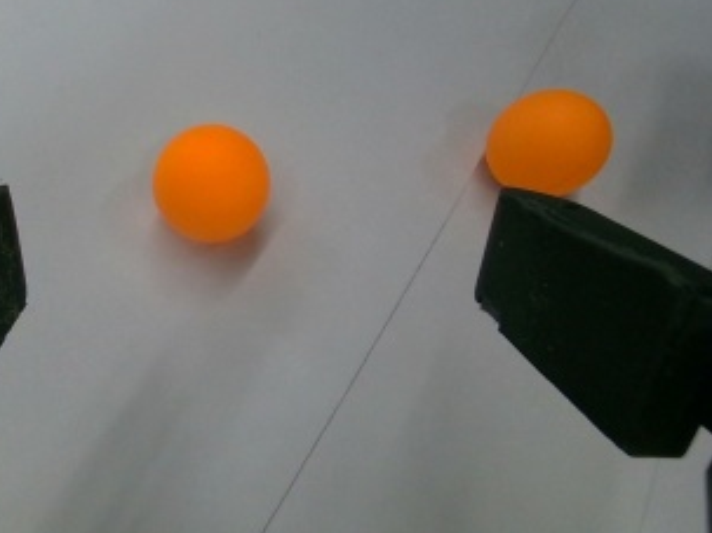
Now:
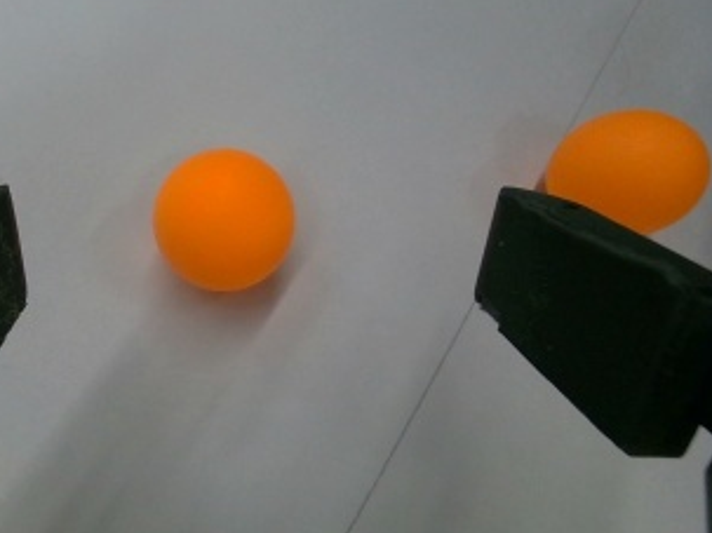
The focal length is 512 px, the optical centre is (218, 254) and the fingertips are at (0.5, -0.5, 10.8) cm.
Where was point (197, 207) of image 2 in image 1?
[189, 169]
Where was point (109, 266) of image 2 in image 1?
[115, 230]
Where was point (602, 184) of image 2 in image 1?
[527, 151]
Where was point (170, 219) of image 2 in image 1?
[167, 184]
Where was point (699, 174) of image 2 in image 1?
[604, 139]
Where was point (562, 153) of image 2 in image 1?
[497, 130]
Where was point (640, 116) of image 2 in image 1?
[555, 94]
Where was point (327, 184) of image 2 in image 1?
[302, 160]
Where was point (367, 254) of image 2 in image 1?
[337, 217]
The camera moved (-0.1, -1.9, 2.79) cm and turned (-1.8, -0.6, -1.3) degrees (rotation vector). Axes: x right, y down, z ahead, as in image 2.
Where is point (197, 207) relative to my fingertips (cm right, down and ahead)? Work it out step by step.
In image 1: (189, 169)
Lens distortion: small
Corrected for the turn = (189, 169) rotated by (1.8, 0.6, 1.3) degrees = (196, 152)
Disparity in y = 152 - 207 = -55 px
Pixels from centre = 152 - 254 = -102 px
Depth = (focal length × move down - pixels from centre × move ahead) / disparity = (512 × (-1.9) - (-102) × 2.79) / (-55) = (-972.8 - (-284.58)) / (-55) = -688.22 / (-55) = 12.5 cm
Right of the camera = (x - centre x) × depth / focal length = (197 - 218) × 12.5 / 512 = -0.5 cm
Down from the camera = (y - centre y) × depth / focal length = (207 - 254) × 12.5 / 512 = -1.1 cm
Offset = (right, down, depth) - fingertips = (-0.5, -1.1, 12.5) - (0.5, -0.5, 10.8) = (-1.0, -0.6, 1.7) cm
Is that point where the fingertips would close? no
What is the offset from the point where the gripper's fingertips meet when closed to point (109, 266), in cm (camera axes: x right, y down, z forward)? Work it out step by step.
In image 1: (115, 230)
Lens distortion: small
Corrected for the turn = (115, 230) rotated by (1.8, 0.6, 1.3) degrees = (121, 212)
Disparity in y = 212 - 266 = -54 px
Pixels from centre = 212 - 254 = -42 px
Depth = (focal length × move down - pixels from centre × move ahead) / disparity = (512 × (-1.9) - (-42) × 2.79) / (-54) = (-972.8 - (-117.18)) / (-54) = -855.62 / (-54) = 15.8 cm
Right of the camera = (x - centre x) × depth / focal length = (109 - 218) × 15.8 / 512 = -3.4 cm
Down from the camera = (y - centre y) × depth / focal length = (266 - 254) × 15.8 / 512 = 0.4 cm
Offset = (right, down, depth) - fingertips = (-3.4, 0.4, 15.8) - (0.5, -0.5, 10.8) = (-3.9, 0.9, 5.0) cm
Is that point where the fingertips would close? no
